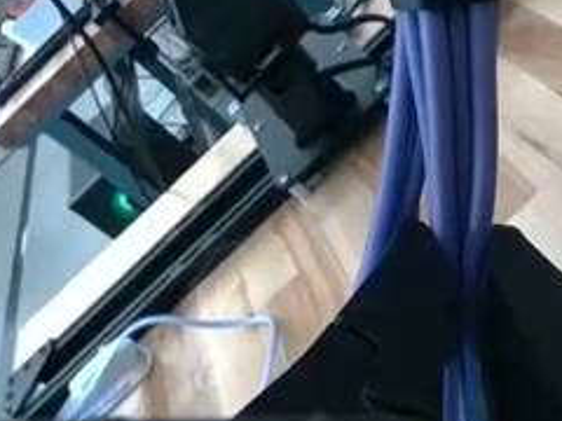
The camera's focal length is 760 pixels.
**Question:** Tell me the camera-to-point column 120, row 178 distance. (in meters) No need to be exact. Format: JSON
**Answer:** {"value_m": 1.90}

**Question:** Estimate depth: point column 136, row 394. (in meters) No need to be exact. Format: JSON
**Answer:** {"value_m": 0.64}

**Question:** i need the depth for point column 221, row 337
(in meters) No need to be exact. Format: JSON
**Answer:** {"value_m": 0.60}

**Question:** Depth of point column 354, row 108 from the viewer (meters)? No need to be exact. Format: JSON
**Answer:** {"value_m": 0.62}

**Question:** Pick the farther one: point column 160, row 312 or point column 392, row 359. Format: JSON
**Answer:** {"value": "point column 160, row 312"}

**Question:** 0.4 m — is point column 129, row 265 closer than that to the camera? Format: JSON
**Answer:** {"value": false}

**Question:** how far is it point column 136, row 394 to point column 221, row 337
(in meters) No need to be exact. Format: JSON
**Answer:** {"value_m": 0.09}

